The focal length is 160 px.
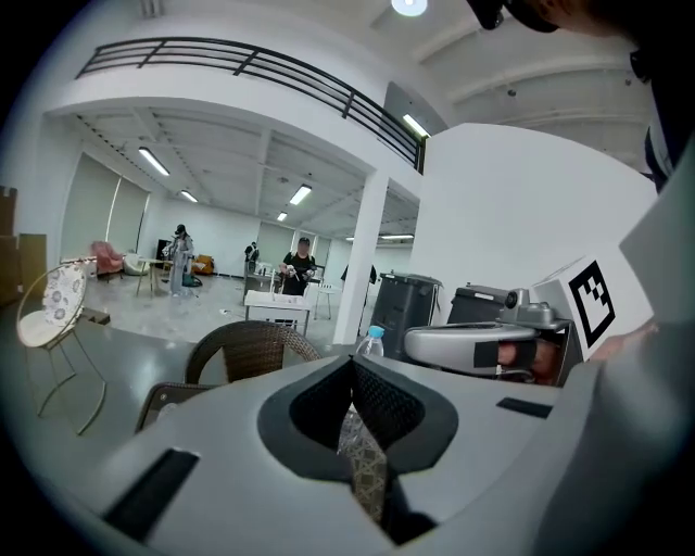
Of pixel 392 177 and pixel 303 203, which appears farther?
pixel 303 203

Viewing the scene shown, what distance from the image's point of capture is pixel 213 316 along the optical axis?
217.6cm

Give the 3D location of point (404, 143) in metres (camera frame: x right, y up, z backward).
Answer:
(0.942, 2.241, -2.261)

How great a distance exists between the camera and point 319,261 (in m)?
5.15

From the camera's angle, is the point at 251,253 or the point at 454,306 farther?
the point at 251,253

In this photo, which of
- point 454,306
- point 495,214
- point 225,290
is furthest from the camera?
point 225,290

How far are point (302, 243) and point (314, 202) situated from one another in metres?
2.23

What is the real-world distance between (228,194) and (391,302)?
4.89 metres

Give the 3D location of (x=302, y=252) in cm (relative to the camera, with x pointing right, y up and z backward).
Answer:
(-62.8, 31.7, -216.3)

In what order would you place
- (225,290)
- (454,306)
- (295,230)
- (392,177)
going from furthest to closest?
(295,230) → (225,290) → (392,177) → (454,306)

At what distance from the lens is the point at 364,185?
2736 millimetres

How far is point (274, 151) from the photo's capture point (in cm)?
200.2

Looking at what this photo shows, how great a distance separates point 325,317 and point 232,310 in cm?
192.6

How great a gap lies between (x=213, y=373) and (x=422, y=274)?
2361 mm

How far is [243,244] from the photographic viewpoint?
4734 millimetres

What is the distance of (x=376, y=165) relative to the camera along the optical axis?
1.84 metres

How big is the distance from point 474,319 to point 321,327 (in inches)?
104.35

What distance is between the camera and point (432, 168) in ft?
7.29

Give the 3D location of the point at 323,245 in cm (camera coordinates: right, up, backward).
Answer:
(-82.5, 96.0, -516.6)

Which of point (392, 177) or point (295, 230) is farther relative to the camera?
point (295, 230)

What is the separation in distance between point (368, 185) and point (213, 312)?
317.3 centimetres

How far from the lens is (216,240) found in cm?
425.5

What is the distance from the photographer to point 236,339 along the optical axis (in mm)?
575
